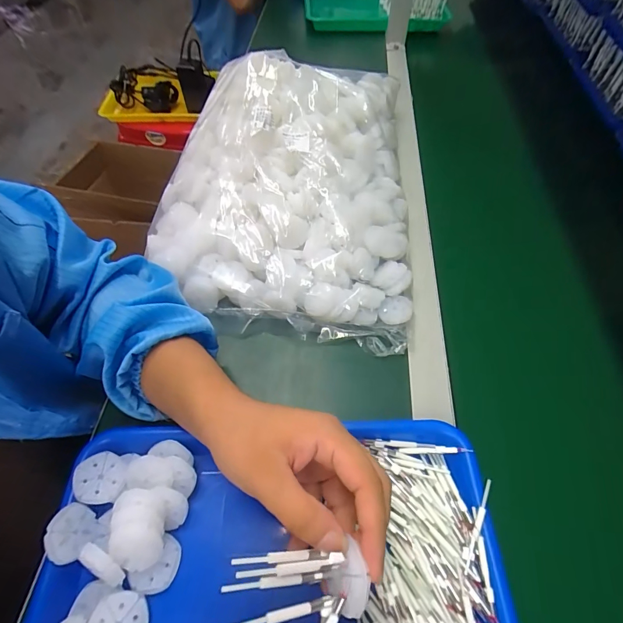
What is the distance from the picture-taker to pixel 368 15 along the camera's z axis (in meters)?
0.819

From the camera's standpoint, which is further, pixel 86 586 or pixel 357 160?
pixel 357 160

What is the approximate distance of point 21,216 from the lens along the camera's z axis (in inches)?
11.33

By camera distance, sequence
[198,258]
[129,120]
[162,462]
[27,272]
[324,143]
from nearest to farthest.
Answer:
1. [27,272]
2. [162,462]
3. [198,258]
4. [324,143]
5. [129,120]

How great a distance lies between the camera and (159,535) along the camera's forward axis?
27.0 centimetres

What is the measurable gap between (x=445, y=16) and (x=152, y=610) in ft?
3.555

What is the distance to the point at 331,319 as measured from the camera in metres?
0.393

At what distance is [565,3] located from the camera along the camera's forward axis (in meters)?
0.855

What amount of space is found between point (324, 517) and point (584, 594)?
66.6 centimetres

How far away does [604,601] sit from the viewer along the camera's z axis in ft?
1.885

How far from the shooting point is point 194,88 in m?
0.922

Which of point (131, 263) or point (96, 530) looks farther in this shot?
point (131, 263)

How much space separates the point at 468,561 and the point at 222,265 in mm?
346

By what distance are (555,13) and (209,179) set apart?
100.2cm

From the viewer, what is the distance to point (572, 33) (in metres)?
0.820

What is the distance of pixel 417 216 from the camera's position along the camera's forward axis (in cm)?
50.3

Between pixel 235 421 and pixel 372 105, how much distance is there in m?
0.474

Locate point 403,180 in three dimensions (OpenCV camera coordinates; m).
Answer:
(0.132, -0.187, 0.526)

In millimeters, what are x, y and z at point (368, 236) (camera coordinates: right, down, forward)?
(66, -87, 430)

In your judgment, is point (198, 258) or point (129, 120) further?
point (129, 120)

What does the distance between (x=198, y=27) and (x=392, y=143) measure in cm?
79.9

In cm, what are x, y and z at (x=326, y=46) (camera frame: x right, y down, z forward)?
(3.4, -61.4, 85.2)

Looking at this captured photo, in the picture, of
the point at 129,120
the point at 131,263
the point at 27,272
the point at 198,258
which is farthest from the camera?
the point at 129,120
